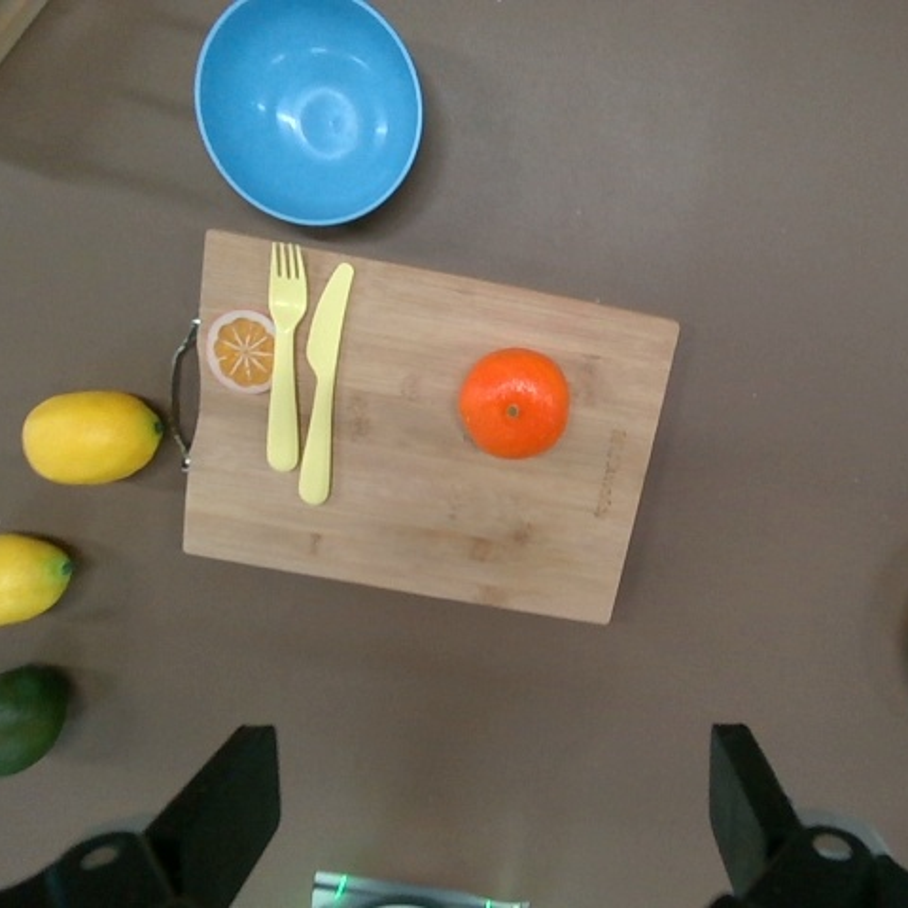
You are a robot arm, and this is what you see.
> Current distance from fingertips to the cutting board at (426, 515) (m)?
0.393
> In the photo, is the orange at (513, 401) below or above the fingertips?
above
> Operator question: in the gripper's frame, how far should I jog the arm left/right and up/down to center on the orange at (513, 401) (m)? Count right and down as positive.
-0.009, -0.073
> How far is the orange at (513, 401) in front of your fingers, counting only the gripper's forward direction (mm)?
310
